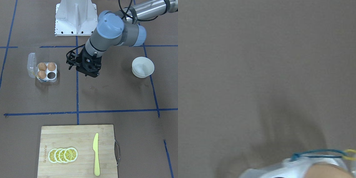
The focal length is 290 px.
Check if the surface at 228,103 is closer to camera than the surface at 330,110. yes
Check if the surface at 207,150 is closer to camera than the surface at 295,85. yes
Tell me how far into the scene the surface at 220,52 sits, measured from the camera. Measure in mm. 257
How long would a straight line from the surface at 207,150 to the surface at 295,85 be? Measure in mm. 110
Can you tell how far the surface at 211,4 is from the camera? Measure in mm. 255
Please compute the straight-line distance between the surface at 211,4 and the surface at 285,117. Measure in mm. 126
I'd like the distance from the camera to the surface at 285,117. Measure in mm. 287
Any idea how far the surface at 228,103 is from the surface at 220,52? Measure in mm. 46
